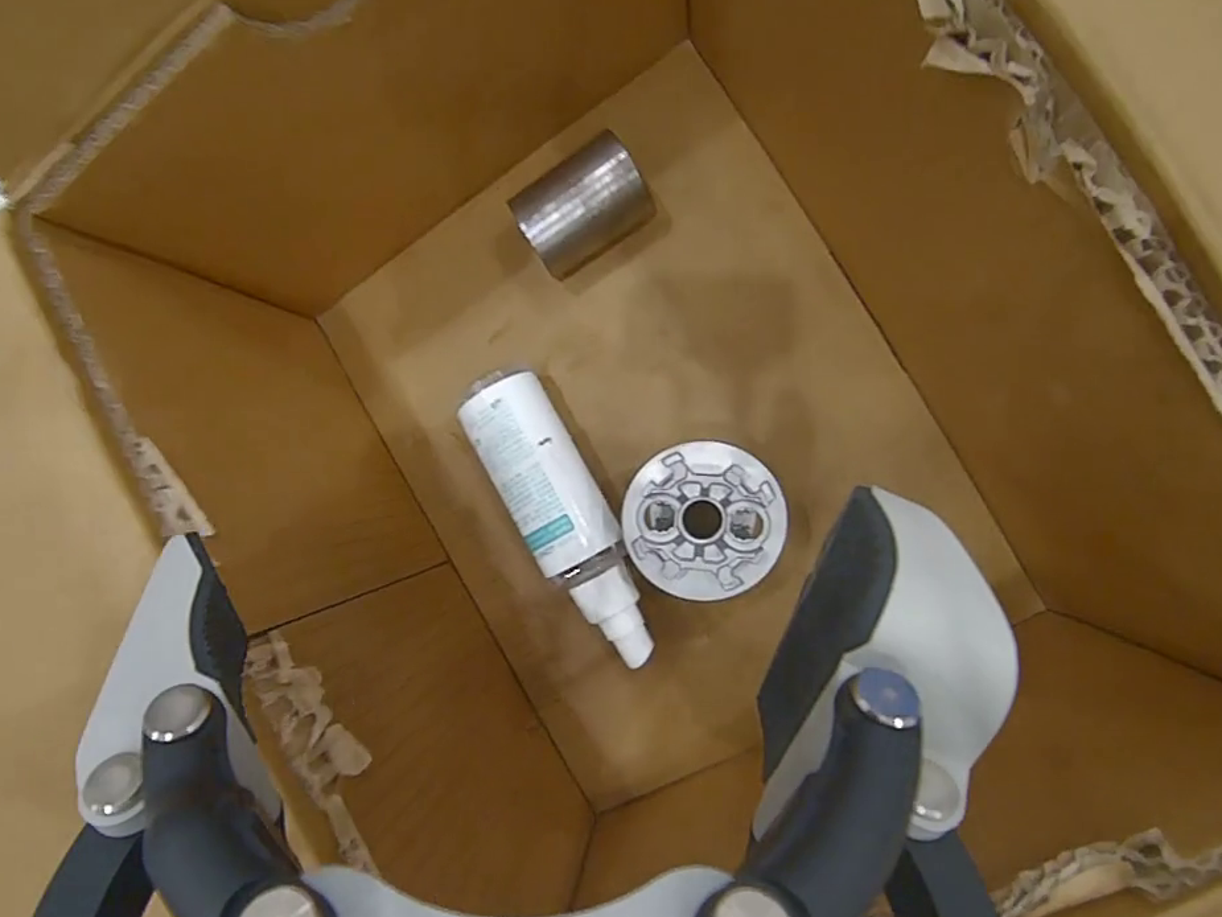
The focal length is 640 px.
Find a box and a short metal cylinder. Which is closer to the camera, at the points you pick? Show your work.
Box: at (909, 237), depth ≈ 19.4 cm
Short metal cylinder: at (583, 205), depth ≈ 26.1 cm
Depths: 19.4 < 26.1
Closer: box
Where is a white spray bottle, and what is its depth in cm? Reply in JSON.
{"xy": [544, 494], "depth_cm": 26.6}
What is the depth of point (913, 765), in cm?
6.9
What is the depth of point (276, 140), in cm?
21.2
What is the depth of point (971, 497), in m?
0.256
